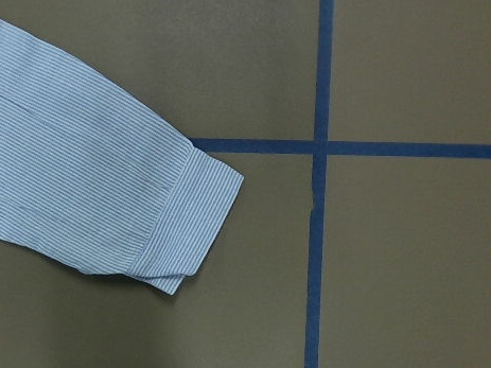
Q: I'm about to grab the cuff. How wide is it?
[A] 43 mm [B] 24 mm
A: A
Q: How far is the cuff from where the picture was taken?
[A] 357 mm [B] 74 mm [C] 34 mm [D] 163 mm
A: A
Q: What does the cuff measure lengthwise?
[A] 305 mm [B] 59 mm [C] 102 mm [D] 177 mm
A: C
